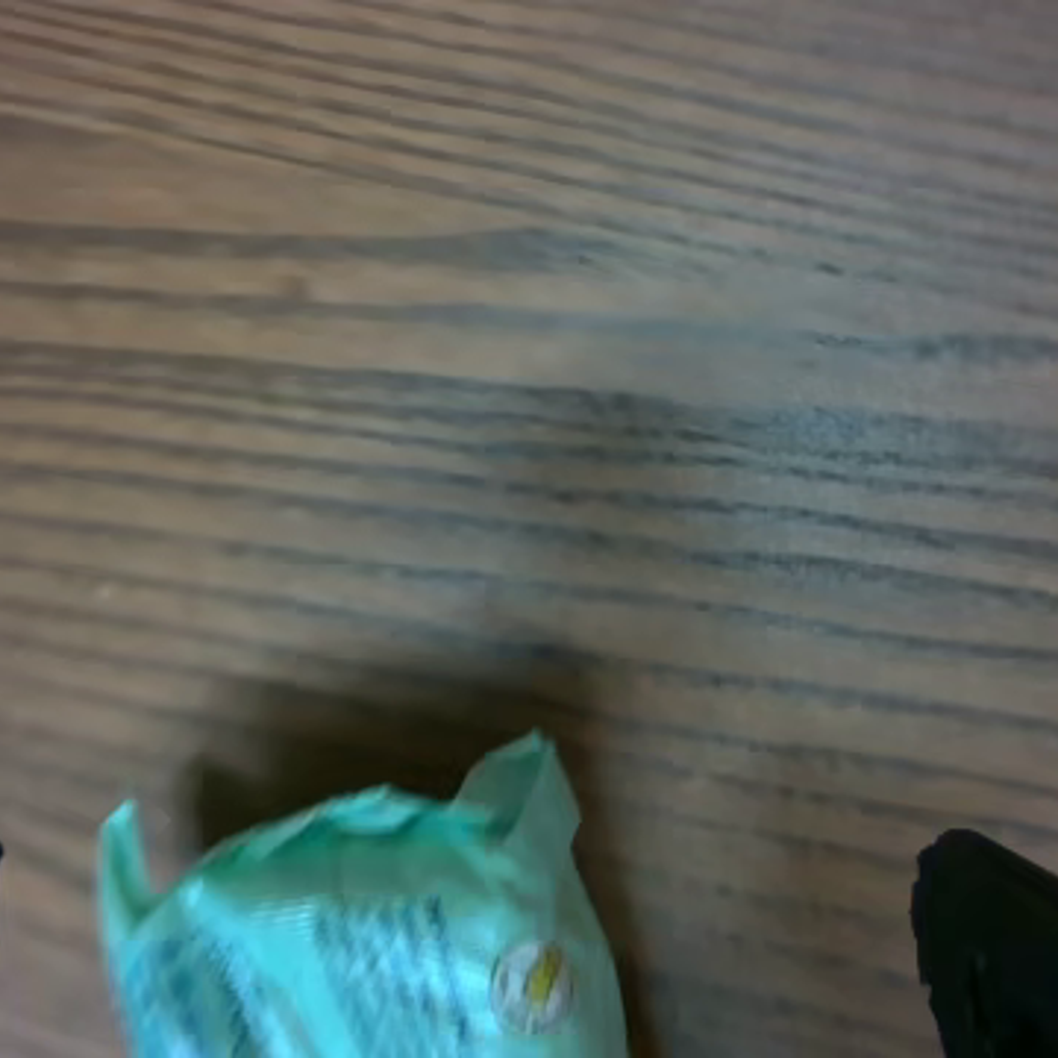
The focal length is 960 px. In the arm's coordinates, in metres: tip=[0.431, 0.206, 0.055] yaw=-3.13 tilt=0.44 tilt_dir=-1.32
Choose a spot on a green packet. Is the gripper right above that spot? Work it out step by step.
Green packet: pixel (377, 930)
Where the gripper would land: (508, 772)
Gap right in the picture: about -0.014 m
Gap up in the picture: about -0.016 m
Picture right, in the arm's axes = (cos(yaw), sin(yaw)) = (cos(-3.13), sin(-3.13)) = (-1.000, -0.012)
Picture up, in the arm's axes = (-sin(yaw), cos(yaw)) = (0.012, -1.000)
Move = gap right * picture right + gap up * picture up = -0.014 * (-1.000, -0.012) + (-0.016) * (0.012, -1.000) = (0.014, 0.016) m
New position = tip + move = (0.431, 0.206) + (0.014, 0.016) = (0.445, 0.222) m
Distance to move = sqrt(0.014^2 + 0.016^2) = 0.021 m
Lined up (within 0.02 m)? 0.021 >= 0.02, so no
